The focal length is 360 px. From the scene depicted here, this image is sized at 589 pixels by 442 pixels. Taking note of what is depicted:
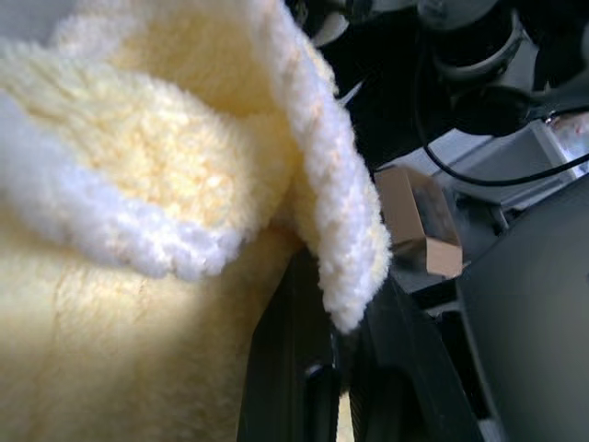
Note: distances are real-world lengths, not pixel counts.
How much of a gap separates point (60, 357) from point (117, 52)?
0.07 metres

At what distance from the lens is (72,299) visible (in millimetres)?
77

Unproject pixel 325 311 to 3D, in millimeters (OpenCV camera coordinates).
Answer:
(6, 16, 65)

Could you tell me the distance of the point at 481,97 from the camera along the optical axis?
296 mm

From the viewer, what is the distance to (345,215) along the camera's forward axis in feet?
0.21

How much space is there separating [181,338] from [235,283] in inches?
0.67

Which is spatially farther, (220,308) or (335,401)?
(220,308)

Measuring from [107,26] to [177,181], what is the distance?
4.1 centimetres

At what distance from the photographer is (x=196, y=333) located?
0.266 ft

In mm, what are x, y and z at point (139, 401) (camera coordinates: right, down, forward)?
(-33, 39, 77)

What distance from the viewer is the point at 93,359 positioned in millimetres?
76

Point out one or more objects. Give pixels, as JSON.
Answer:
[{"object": "cardboard box", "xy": [420, 222]}]

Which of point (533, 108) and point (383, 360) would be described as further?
point (533, 108)

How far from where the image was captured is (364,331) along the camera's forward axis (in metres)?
0.06

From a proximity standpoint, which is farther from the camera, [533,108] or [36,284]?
[533,108]

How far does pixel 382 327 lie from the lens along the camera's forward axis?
6.4cm

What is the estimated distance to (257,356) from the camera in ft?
0.21

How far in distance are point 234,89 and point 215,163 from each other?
16 mm
